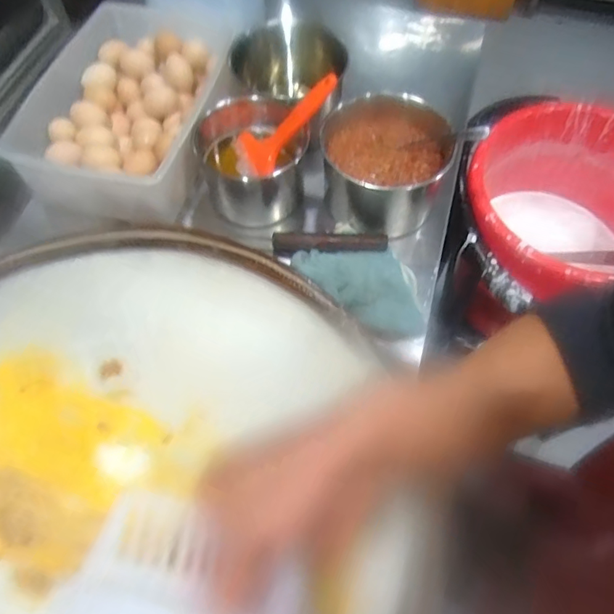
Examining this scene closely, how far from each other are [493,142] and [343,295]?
508mm

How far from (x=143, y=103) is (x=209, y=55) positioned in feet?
0.418

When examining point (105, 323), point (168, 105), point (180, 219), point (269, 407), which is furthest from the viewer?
point (168, 105)

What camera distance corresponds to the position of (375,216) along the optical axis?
68.0 cm

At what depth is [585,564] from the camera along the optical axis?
11.47 inches

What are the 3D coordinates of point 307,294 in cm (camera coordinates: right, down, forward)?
(0.1, -1.5, 58.0)

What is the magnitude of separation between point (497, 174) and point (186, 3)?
24.85 inches

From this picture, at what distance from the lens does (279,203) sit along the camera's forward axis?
71.2cm

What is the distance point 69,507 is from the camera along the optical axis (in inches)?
19.34

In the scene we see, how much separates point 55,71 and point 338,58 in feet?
1.449

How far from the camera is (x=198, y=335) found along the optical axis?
56.2 centimetres

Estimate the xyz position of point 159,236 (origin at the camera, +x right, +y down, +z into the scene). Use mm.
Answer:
(-183, -88, 621)

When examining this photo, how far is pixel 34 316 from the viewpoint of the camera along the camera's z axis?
0.586 m

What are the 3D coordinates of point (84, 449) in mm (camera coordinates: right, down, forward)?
(-232, 149, 520)

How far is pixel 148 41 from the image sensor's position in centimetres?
75.4

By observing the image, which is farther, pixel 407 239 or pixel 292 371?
pixel 407 239

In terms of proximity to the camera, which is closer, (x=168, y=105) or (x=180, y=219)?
(x=180, y=219)

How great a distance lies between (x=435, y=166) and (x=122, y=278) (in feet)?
1.385

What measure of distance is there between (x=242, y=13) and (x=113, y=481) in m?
0.736

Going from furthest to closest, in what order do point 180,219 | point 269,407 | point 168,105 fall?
point 168,105, point 180,219, point 269,407

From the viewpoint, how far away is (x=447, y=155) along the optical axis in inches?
26.15

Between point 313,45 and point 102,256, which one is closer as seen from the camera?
point 102,256

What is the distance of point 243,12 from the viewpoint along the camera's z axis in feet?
2.680
